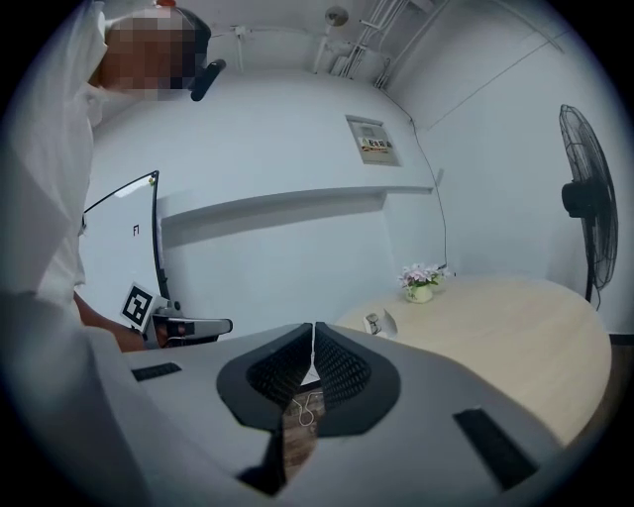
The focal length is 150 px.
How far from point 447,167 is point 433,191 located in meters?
0.290

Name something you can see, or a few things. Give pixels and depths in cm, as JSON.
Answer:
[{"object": "case", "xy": [376, 322], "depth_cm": 50.7}]

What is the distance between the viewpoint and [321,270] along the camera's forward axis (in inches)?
41.48

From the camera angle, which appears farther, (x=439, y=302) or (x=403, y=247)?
(x=403, y=247)

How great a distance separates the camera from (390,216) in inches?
46.19

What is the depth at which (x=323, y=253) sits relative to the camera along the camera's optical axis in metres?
1.070

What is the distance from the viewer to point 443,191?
1.247m

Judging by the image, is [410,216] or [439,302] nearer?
[439,302]

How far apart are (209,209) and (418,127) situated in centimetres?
219.6

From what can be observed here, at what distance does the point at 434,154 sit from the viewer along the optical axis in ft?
3.959

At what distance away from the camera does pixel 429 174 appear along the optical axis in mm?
1272

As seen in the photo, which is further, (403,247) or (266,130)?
(403,247)

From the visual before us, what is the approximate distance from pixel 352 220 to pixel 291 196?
49.9cm

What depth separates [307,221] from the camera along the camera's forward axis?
3.490 feet

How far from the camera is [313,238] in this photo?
1062mm

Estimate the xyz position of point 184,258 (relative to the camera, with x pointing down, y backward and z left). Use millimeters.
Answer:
(57, -821, 898)

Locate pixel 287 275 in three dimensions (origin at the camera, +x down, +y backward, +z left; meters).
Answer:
(0.169, -0.990, 0.204)

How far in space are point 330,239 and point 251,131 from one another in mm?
991
